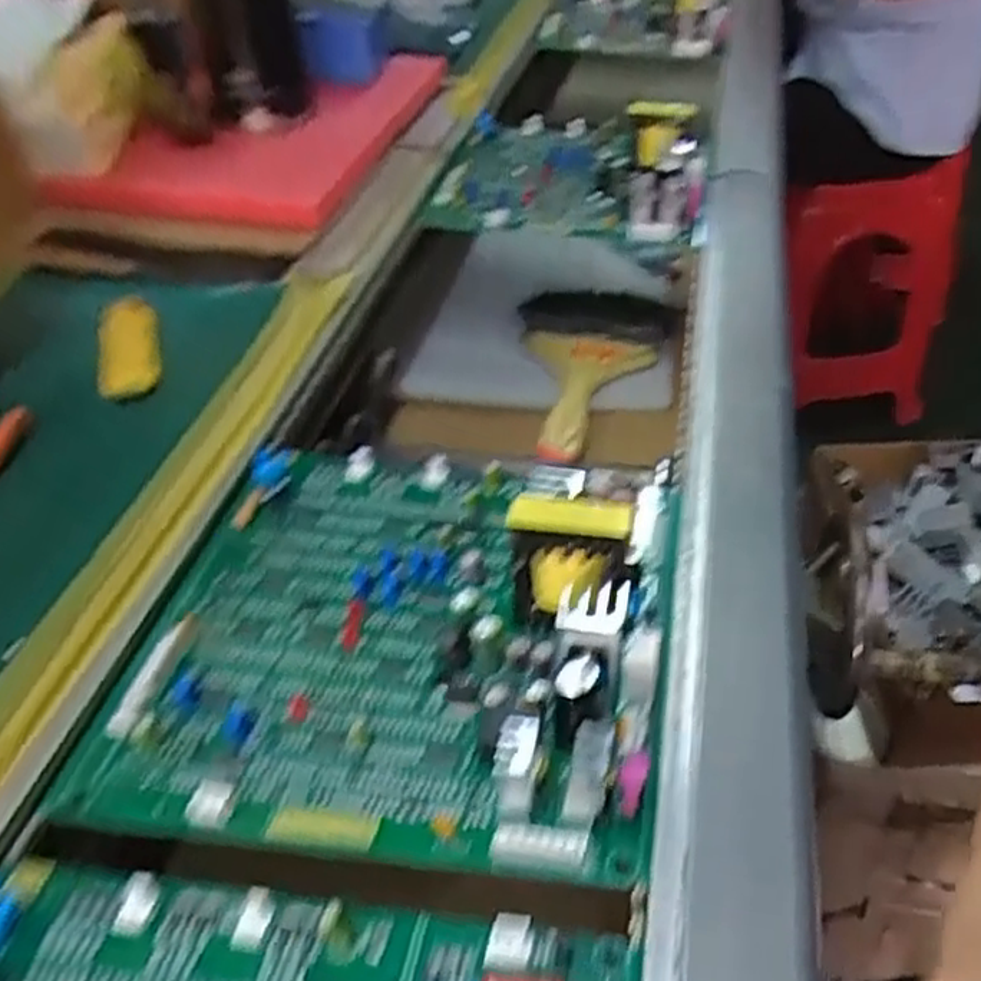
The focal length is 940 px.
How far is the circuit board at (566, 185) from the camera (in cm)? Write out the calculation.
Edge pixels: (437, 185), (701, 206)
Real span ≈ 18.6 cm
Apparent span = √((701 − 437)² + (206 − 185)²) = 265 px
Distance = focal length × real span ÷ apparent span = 940 × 18.6 ÷ 265 = 66.0 cm
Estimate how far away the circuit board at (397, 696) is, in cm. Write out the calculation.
Edge pixels: (44, 801), (646, 870)
Real span ≈ 21.6 cm
Apparent span = √((646 − 44)² + (870 − 801)²) = 606 px
Distance = focal length × real span ÷ apparent span = 940 × 21.6 ÷ 606 = 33.5 cm
